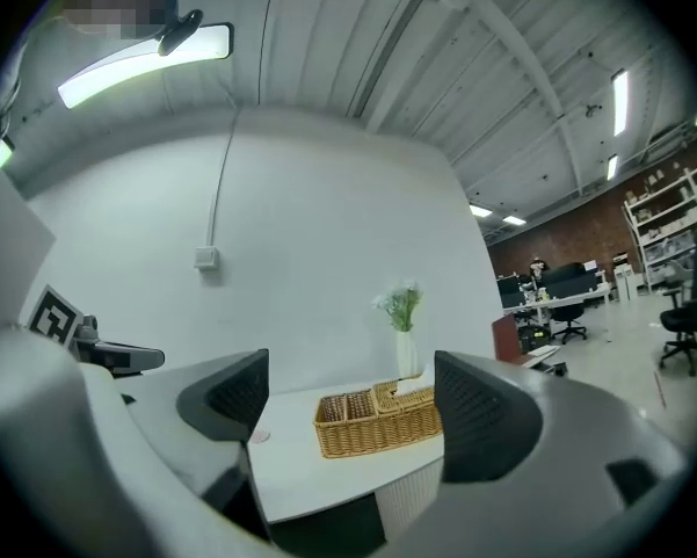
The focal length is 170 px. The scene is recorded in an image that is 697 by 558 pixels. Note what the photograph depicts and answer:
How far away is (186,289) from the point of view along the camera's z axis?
1.916 feet

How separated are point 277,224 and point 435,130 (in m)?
1.980

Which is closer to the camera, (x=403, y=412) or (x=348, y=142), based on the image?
(x=403, y=412)

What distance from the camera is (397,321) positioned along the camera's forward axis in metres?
0.497

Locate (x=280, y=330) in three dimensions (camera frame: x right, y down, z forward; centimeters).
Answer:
(-28.5, 21.6, 69.2)

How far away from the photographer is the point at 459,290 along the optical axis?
1.129 meters

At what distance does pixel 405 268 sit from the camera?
0.993 m

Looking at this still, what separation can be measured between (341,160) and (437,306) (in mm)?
1142

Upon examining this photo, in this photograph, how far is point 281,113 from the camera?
98.0 centimetres

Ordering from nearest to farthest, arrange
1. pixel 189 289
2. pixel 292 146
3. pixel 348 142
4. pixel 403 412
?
pixel 403 412, pixel 189 289, pixel 292 146, pixel 348 142

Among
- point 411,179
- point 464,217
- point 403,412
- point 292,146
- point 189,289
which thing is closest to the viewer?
point 403,412

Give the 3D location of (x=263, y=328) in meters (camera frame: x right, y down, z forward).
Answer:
(-0.349, 0.209, 0.670)

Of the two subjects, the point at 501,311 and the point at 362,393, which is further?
the point at 501,311

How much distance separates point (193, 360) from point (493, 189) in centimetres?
436.4

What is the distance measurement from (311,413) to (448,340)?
2.962 feet

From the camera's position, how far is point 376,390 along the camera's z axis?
0.400 meters

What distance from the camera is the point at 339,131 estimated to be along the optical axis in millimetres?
1116

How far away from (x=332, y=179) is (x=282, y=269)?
0.637 m

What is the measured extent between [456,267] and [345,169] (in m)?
1.041

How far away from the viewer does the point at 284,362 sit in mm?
667

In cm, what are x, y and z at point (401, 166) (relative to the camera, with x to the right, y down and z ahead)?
(44.2, -92.0, 124.9)

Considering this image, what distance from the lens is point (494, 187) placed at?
7.987ft

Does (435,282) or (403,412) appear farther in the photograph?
(435,282)
